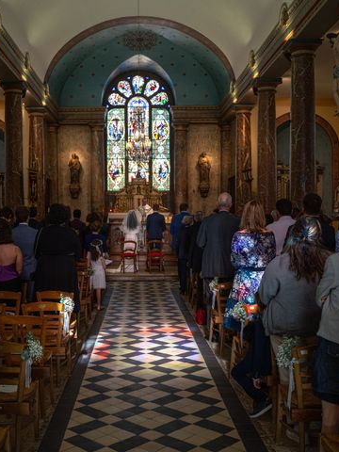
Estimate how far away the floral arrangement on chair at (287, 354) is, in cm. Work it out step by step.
Edge pixels: (292, 335), (281, 367)
True span ~ 24.9 cm
Apparent span = sqrt((292 - 281)**2 + (367 - 335)**2) = 34 px
Focal length ~ 590 px
Distance = focal length * true span / apparent span = 590 * 24.9 / 34 = 432.1 cm
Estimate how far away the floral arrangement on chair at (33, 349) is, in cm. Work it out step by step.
Edge pixels: (32, 332), (32, 363)
True span ~ 23.3 cm
Apparent span = 363 - 332 = 31 px
Distance = focal length * true span / apparent span = 590 * 23.3 / 31 = 443.5 cm
